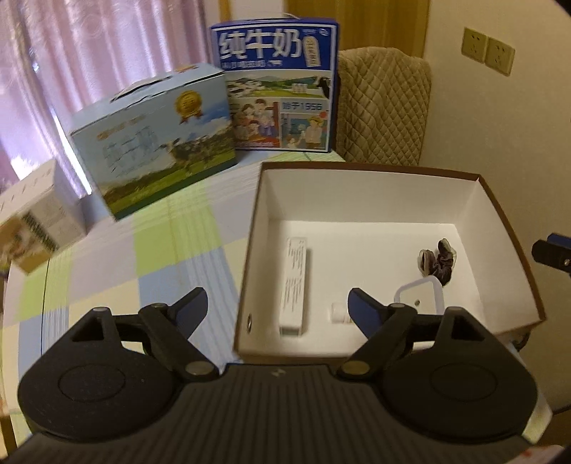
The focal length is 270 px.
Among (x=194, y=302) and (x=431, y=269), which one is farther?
(x=431, y=269)

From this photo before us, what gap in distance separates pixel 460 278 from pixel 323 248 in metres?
0.23

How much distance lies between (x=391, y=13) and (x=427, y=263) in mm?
651

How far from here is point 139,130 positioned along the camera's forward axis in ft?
1.19

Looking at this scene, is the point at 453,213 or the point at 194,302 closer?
the point at 194,302

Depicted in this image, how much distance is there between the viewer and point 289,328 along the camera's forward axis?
11.26 inches

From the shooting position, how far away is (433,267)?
0.33m

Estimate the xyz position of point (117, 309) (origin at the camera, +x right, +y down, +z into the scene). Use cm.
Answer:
(-23.7, 12.2, 32.7)

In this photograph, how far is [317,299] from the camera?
0.34 metres

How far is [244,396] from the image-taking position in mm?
50

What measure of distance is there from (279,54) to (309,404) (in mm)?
485

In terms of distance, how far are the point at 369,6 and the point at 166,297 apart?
2.498 ft

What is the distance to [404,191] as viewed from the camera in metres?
0.36

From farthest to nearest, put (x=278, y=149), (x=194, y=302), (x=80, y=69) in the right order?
(x=80, y=69), (x=278, y=149), (x=194, y=302)

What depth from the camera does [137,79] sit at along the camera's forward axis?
101.8cm

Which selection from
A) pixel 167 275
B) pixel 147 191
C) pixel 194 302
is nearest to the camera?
pixel 194 302

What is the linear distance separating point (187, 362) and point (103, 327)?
0.04m

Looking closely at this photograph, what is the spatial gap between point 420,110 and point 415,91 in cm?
7.5

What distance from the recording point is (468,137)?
2.082 ft

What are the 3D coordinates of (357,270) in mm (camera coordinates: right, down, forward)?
(112, 62, 363)

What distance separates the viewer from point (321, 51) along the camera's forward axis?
0.38m

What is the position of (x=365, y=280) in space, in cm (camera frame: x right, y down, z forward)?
(12.1, 7.4, 35.3)

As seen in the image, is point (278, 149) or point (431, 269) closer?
point (431, 269)
